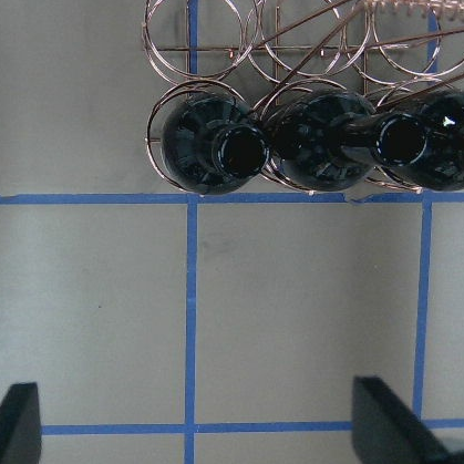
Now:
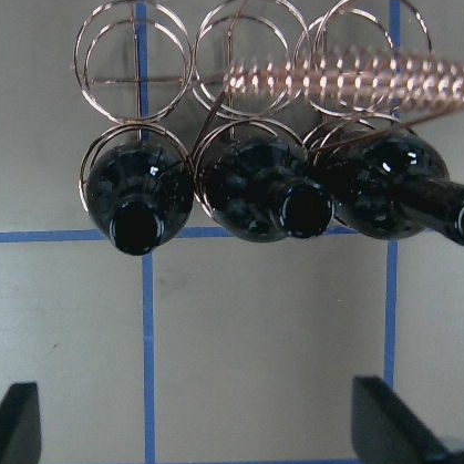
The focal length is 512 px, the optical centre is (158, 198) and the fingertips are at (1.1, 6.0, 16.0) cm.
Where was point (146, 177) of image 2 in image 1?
[225, 121]
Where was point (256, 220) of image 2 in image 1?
[329, 164]
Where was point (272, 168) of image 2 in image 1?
[345, 115]
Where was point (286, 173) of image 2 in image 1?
[359, 117]
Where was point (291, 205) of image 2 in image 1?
[388, 133]
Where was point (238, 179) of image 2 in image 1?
[309, 130]
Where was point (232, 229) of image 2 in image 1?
[299, 178]
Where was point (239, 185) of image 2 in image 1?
[311, 134]
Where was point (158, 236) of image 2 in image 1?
[263, 160]
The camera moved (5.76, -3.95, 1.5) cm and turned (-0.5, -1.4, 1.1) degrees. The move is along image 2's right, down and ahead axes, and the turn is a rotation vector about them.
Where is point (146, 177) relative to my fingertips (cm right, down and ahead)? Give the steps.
In image 1: (225, 121)
Lens distortion: small
Without the rotation = (225, 121) rotated by (0.5, 1.4, -1.1) degrees = (236, 115)
Shift in x = 236 − 146 = 90 px
Pixels from centre = 236 − 158 = 78 px
Depth = (focal length × move right − pixels from centre × move ahead) / shift = (512 × 5.76 − 78 × 1.5) / 90 = (2949.12 − 117) / 90 = 2832.12 / 90 = 31.5 cm
Right of the camera = (x − centre x) × depth / focal length = (146 − 158) × 31.5 / 512 = -0.7 cm
Down from the camera = (y − centre y) × depth / focal length = (177 − 198) × 31.5 / 512 = -1.3 cm
From the fingertips = (right, down, depth) − fingertips = (-0.7, -1.3, 31.5) − (1.1, 6.0, 16.0) = (-1.8, -7.3, 15.5) cm
Would the fingertips close on that exact spot? no
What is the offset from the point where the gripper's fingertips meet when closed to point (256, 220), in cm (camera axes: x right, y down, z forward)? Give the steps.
In image 1: (329, 164)
Lens distortion: small
Without the rotation = (329, 164) rotated by (0.5, 1.4, -1.1) degrees = (342, 156)
Shift in x = 342 − 256 = 86 px
Pixels from centre = 342 − 158 = 184 px
Depth = (focal length × move right − pixels from centre × move ahead) / shift = (512 × 5.76 − 184 × 1.5) / 86 = (2949.12 − 276) / 86 = 2673.12 / 86 = 31.1 cm
Right of the camera = (x − centre x) × depth / focal length = (256 − 158) × 31.1 / 512 = 6.0 cm
Down from the camera = (y − centre y) × depth / focal length = (220 − 198) × 31.1 / 512 = 1.3 cm
From the fingertips = (right, down, depth) − fingertips = (6.0, 1.3, 31.1) − (1.1, 6.0, 16.0) = (4.9, -4.7, 15.1) cm
Would the fingertips close on that exact spot? no
